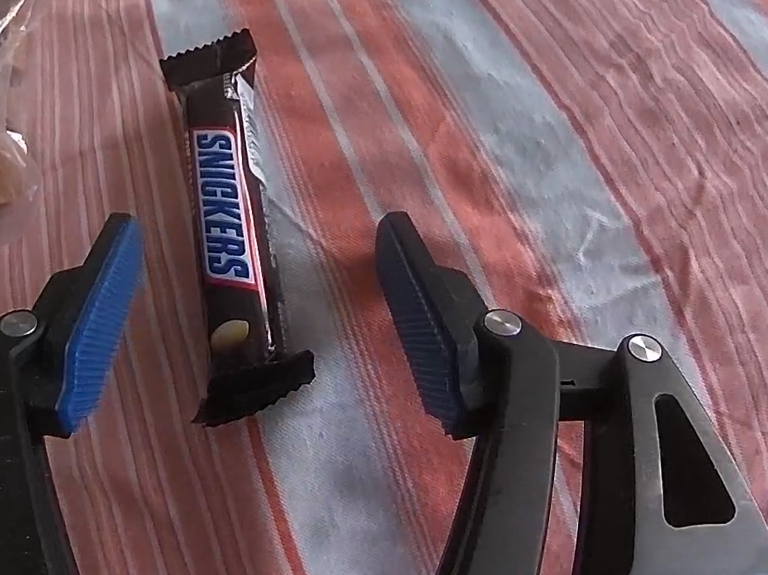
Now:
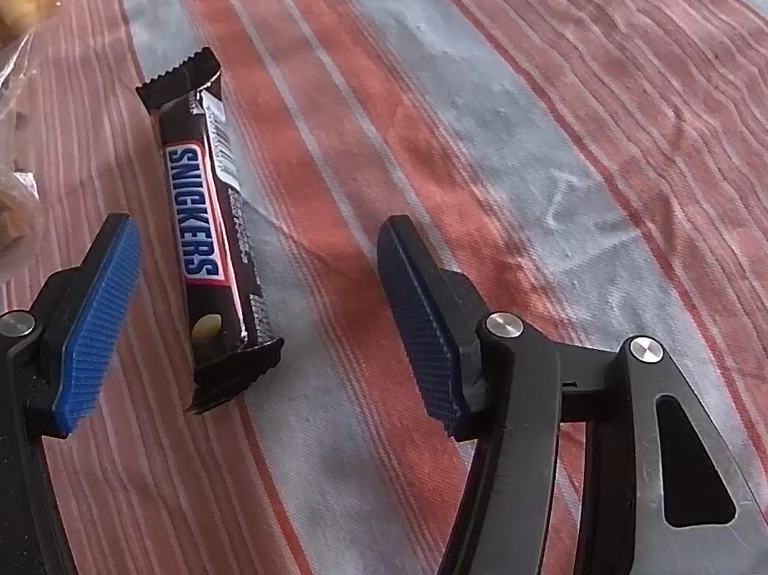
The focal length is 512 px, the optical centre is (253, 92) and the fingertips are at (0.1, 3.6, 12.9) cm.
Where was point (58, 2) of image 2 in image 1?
out of view
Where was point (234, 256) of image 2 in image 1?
[263, 259]
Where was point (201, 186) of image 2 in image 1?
[234, 178]
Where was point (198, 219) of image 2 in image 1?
[229, 214]
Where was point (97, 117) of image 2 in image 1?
[105, 84]
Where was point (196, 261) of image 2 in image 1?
[222, 260]
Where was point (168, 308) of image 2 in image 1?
[172, 303]
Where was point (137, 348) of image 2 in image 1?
[131, 343]
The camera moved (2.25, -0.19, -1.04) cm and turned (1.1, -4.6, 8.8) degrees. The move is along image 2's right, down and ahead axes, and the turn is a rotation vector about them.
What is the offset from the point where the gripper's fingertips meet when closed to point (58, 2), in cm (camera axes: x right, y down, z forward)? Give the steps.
Match in image 1: out of view, so can't triangulate
Estimated depth ~ 24.5 cm
Right of the camera ~ -10.0 cm
Down from the camera ~ -4.6 cm
From the fingertips = (right, down, depth) - fingertips = (-10.0, -4.6, 24.5) - (0.1, 3.6, 12.9) = (-10.1, -8.2, 11.6) cm
Is that point where the fingertips would close? no
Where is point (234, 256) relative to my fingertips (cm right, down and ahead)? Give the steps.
Match in image 1: (263, 259)
Lens distortion: small
Without the rotation = (263, 259) rotated by (-1.1, 4.6, -8.8) degrees = (331, 264)
Parallax in x = 331 - 234 = 97 px
Pixels from centre = 331 - 253 = 78 px
Depth = (focal length * move right - pixels from centre * move ahead) / parallax = (512 * 2.25 - 78 * (-1.04)) / 97 = (1152 - (-81.12)) / 97 = 1233.12 / 97 = 12.7 cm
Right of the camera ~ -0.5 cm
Down from the camera ~ 4.3 cm
From the fingertips = (right, down, depth) - fingertips = (-0.5, 4.3, 12.7) - (0.1, 3.6, 12.9) = (-0.6, 0.7, -0.2) cm
Is that point where the fingertips would close? yes
